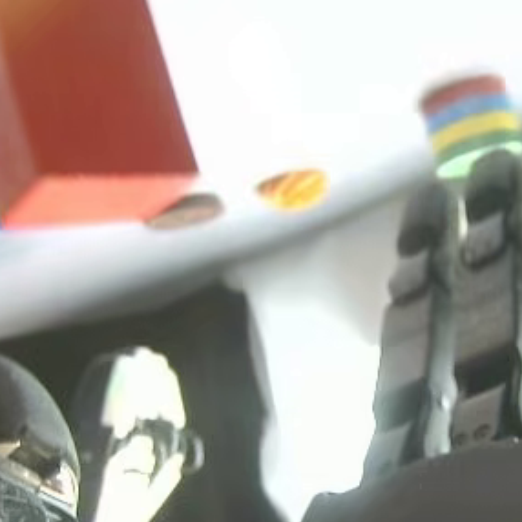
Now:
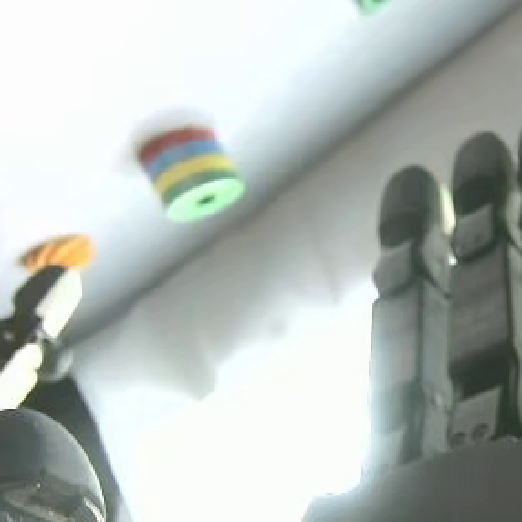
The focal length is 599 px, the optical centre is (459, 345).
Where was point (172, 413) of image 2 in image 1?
[340, 346]
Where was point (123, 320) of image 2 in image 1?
[306, 239]
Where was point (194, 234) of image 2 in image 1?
[410, 171]
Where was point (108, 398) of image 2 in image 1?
[275, 315]
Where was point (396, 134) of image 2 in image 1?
out of view
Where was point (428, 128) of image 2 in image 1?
out of view
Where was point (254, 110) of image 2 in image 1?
out of view
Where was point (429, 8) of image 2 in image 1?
out of view
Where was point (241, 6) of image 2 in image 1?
out of view
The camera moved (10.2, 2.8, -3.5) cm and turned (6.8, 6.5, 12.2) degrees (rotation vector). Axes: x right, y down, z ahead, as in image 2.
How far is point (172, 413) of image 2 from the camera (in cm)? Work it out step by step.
Same point in image 1: (340, 346)
Lens distortion: small
Without the rotation = (340, 346) rotated by (-6.8, -6.5, -12.2) degrees = (277, 452)
Disparity in x = 277 - 172 = 105 px
Pixels from centre = 277 - 459 = -182 px
Depth = (focal length × move right - pixels from centre × move ahead) / disparity = (599 × 10.2 - (-182) × (-3.5)) / 105 = (6109.8 - 637) / 105 = 5472.8 / 105 = 52.1 cm
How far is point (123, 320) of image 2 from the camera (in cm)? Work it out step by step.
Same point in image 1: (306, 239)
Lens distortion: small
Without the rotation = (306, 239) rotated by (-6.8, -6.5, -12.2) degrees = (221, 351)
Disparity in x = 221 - 123 = 98 px
Pixels from centre = 221 - 459 = -238 px
Depth = (focal length × move right - pixels from centre × move ahead) / disparity = (599 × 10.2 - (-238) × (-3.5)) / 98 = (6109.8 - 833) / 98 = 5276.8 / 98 = 53.8 cm
